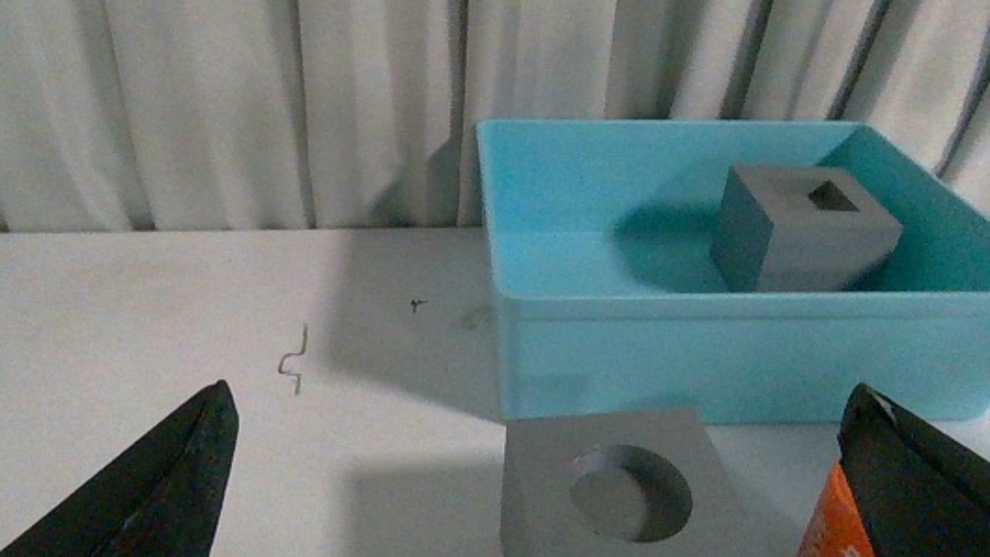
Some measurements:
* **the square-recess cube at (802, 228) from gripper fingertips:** 0.439 m
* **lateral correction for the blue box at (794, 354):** right
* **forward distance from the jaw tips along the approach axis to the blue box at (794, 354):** 0.245 m
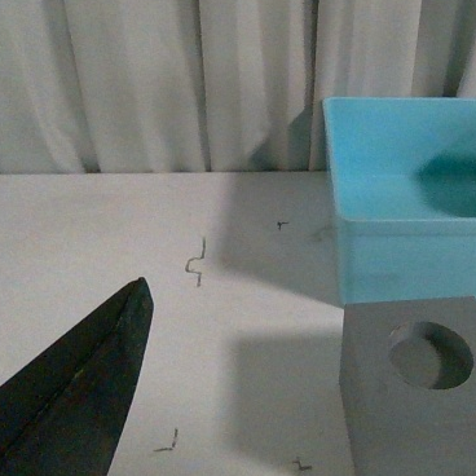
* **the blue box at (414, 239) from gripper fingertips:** 0.302 m
